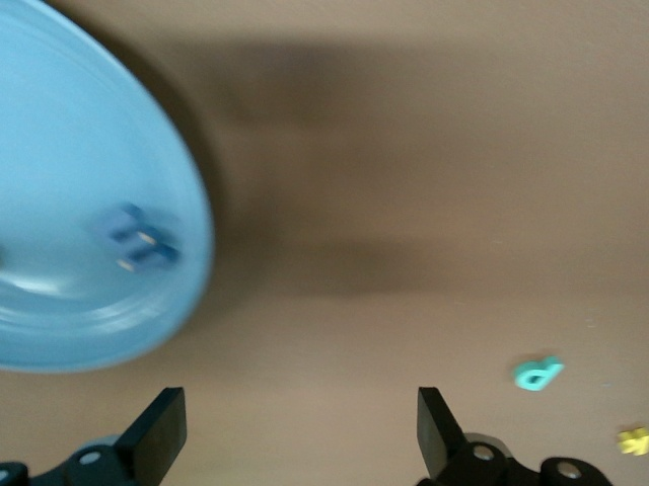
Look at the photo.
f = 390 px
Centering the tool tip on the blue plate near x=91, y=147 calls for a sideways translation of 9.9 centimetres left.
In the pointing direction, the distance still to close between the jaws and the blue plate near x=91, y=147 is 2.6 centimetres.
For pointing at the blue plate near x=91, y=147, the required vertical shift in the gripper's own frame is up.
